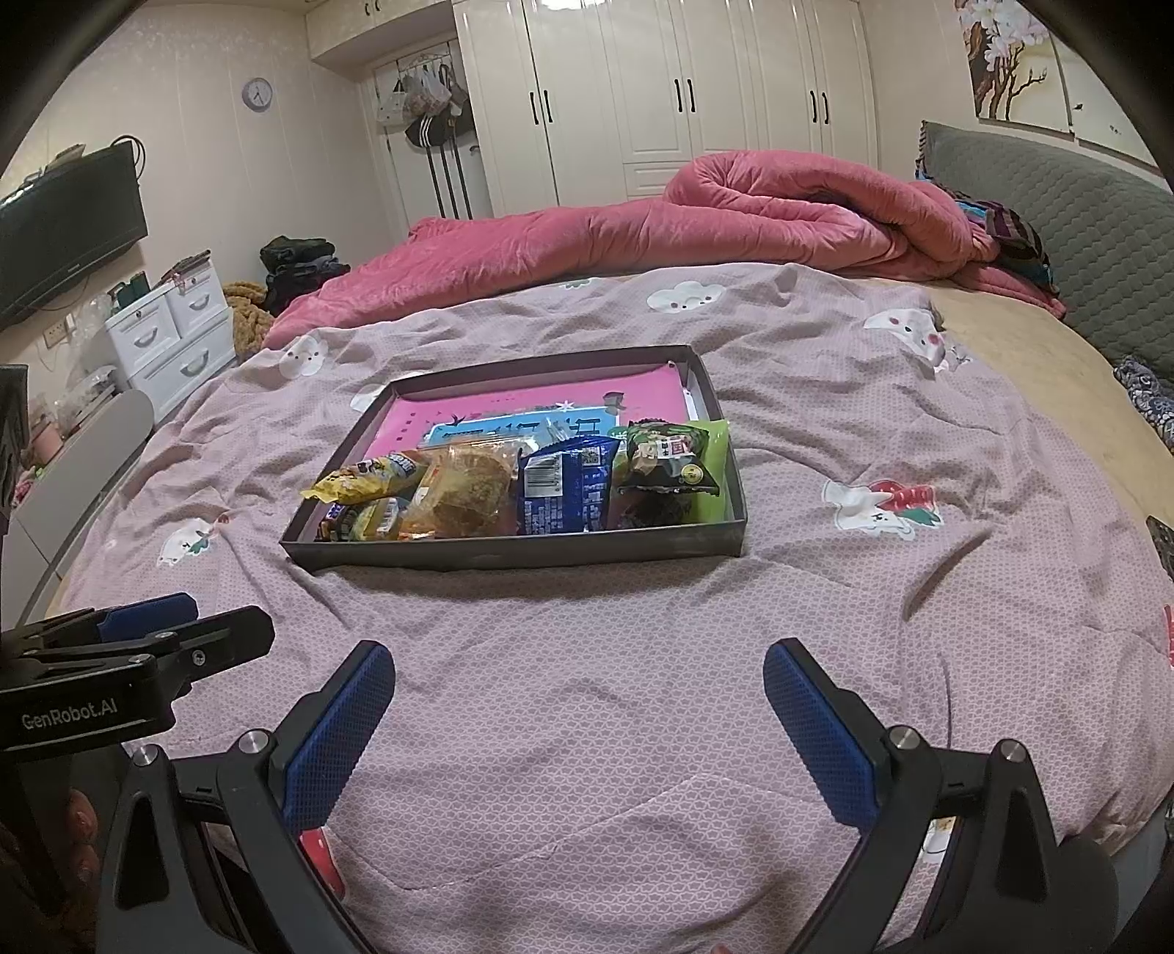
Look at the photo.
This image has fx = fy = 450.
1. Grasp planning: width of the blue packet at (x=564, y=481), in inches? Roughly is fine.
2
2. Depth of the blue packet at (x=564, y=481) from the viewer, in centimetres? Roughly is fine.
25
